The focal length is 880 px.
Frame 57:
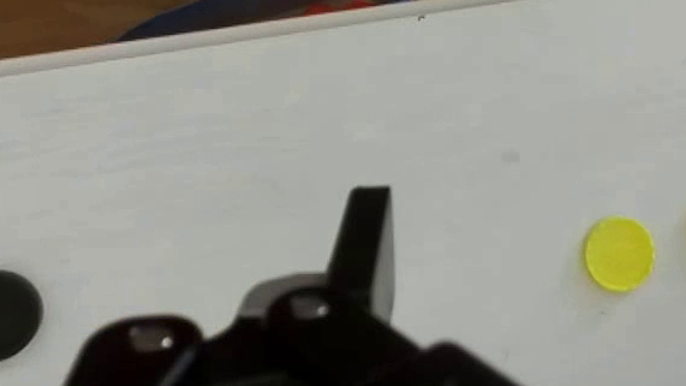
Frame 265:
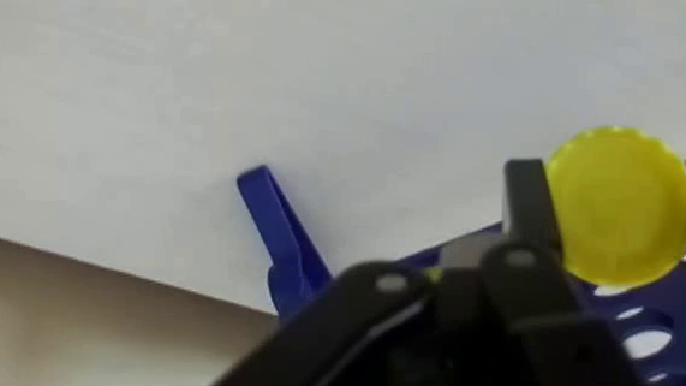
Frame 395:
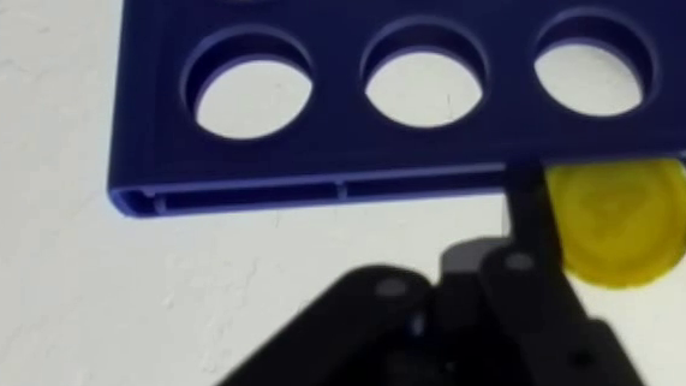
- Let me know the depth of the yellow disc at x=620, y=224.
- about 6.1 inches
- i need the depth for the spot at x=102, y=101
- about 11.8 inches
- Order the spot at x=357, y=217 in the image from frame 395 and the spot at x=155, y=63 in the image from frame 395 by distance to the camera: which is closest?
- the spot at x=155, y=63 in the image from frame 395
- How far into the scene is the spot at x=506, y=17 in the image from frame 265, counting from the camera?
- about 14.5 inches
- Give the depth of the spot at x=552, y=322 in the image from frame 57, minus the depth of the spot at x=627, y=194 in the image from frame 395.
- 8.6 inches
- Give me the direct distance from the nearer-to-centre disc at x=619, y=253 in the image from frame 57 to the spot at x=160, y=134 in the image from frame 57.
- about 7.8 inches
